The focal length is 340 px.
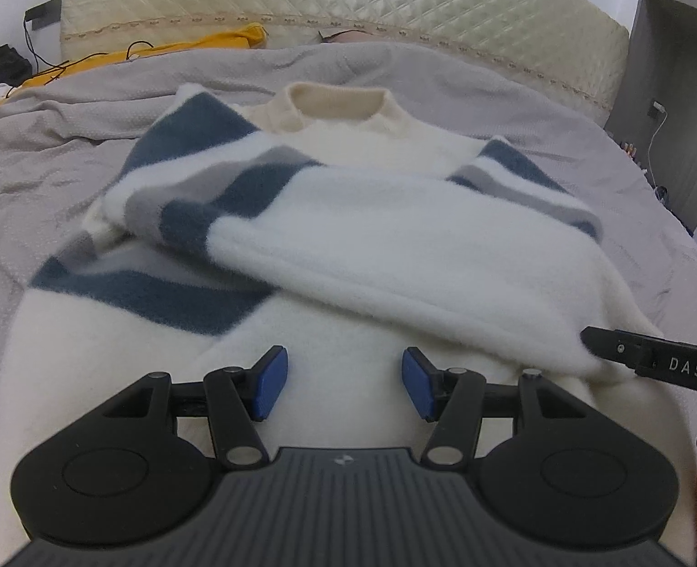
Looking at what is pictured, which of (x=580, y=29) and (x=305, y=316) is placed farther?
(x=580, y=29)

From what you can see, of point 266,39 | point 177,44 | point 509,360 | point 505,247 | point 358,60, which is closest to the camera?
point 509,360

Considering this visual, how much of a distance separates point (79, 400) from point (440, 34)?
0.979m

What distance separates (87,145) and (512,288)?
526 millimetres

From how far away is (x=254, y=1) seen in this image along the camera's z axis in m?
0.586

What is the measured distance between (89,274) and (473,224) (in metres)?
0.246

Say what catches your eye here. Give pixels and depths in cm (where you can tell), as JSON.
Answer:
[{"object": "grey bedspread", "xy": [64, 140]}, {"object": "cream sweater", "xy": [373, 244], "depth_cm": 20.2}]

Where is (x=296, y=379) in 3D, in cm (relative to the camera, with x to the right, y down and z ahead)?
(-2.3, 4.3, 14.8)

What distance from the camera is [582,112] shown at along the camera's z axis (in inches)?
33.92

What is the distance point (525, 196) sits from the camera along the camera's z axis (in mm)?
299

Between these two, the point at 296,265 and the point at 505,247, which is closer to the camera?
the point at 296,265

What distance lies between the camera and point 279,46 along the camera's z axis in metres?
0.676

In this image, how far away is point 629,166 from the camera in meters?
0.618

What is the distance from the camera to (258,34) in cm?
62.4

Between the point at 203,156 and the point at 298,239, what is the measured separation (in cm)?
13.7

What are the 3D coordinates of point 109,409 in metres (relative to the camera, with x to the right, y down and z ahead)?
(-0.062, 0.033, 0.068)

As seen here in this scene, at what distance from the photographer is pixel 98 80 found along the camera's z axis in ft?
1.220

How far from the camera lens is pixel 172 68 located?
41.1cm
